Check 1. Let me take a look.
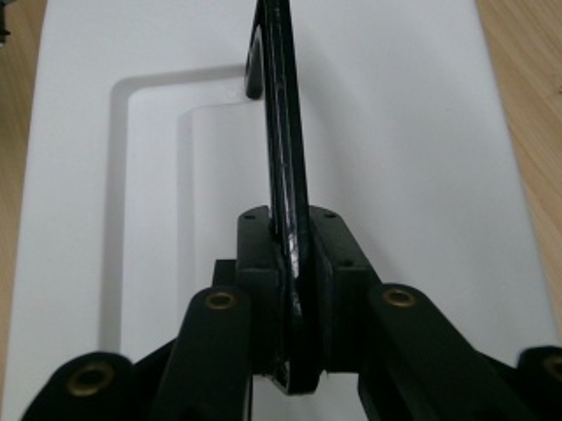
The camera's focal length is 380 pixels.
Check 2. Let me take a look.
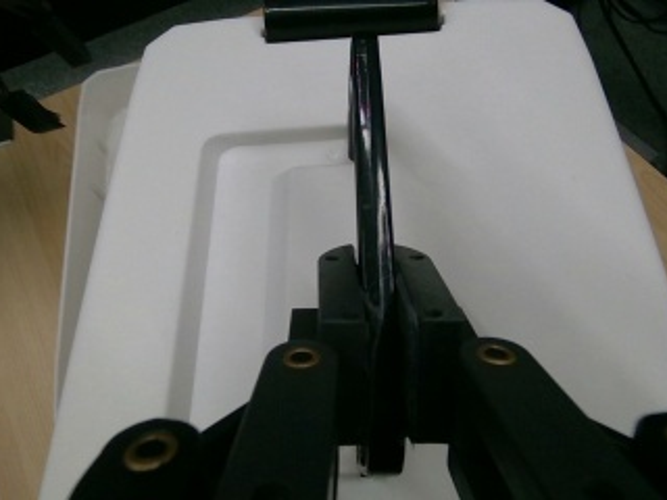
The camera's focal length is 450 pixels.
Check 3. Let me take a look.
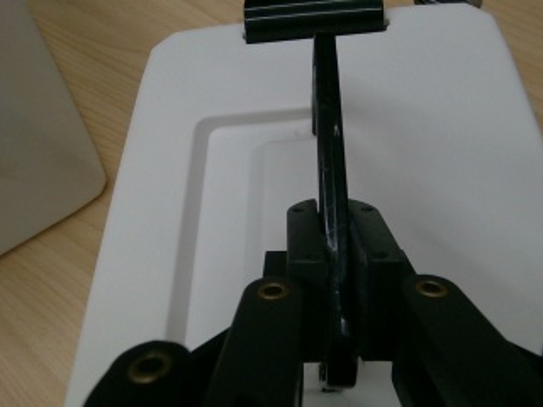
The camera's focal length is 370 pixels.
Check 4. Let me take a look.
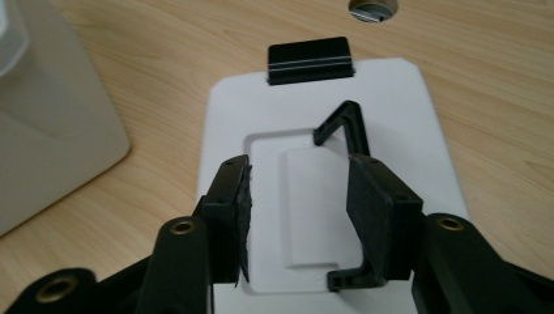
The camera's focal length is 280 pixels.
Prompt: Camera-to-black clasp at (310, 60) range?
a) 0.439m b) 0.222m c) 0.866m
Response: b)

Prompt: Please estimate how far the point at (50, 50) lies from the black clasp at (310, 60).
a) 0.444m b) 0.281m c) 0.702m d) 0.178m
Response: d)

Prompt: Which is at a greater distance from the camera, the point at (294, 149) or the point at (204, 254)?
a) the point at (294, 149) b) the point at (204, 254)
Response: a)

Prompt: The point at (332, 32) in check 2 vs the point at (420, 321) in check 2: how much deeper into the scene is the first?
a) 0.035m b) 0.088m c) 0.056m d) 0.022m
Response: a)

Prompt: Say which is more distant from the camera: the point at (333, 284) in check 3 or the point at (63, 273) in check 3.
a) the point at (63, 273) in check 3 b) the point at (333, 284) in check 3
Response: a)

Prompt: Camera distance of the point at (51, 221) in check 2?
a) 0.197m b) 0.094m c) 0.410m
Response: c)

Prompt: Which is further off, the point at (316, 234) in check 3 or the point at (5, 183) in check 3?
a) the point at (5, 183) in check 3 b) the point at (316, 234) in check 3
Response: a)

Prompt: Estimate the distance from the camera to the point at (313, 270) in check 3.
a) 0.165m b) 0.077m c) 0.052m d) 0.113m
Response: b)

